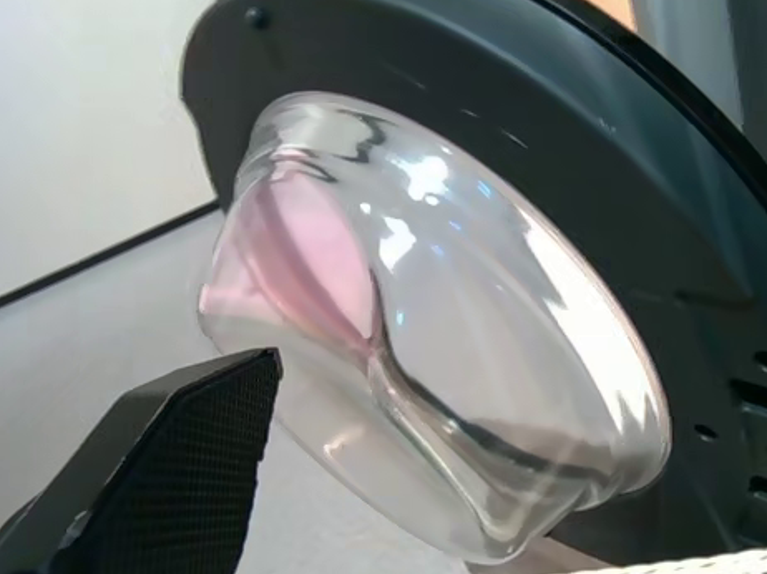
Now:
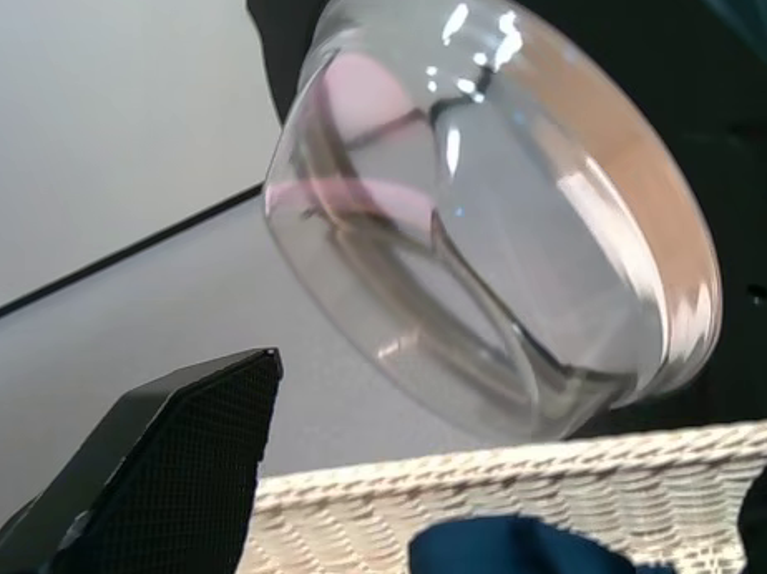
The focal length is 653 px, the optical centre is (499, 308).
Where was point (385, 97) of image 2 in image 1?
[326, 214]
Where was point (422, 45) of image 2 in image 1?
[363, 170]
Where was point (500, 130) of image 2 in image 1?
[444, 269]
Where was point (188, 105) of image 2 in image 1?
[127, 127]
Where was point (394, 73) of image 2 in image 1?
[334, 193]
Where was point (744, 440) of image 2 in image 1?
out of view
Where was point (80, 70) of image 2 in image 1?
[9, 89]
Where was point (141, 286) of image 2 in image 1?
[76, 315]
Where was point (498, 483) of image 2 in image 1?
out of view
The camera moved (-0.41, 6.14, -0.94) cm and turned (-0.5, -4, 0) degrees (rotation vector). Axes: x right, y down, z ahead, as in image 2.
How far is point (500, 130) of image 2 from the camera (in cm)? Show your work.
In image 1: (444, 269)
Lens distortion: small
With the camera's turn undone = (444, 269) rotated by (0.5, 4, 0) degrees = (490, 263)
Parallax in y = 263 - 130 = 133 px
Pixels from centre = 263 - 308 = -45 px
Depth = (focal length * move down - pixels from centre * move ahead) / parallax = (653 * 6.14 - (-45) * (-0.94)) / 133 = (4009.42 - 42.3) / 133 = 3967.12 / 133 = 29.8 cm
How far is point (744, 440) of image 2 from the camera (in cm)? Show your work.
In image 1: out of view, so can't triangulate
Estimated depth ~ 30.6 cm
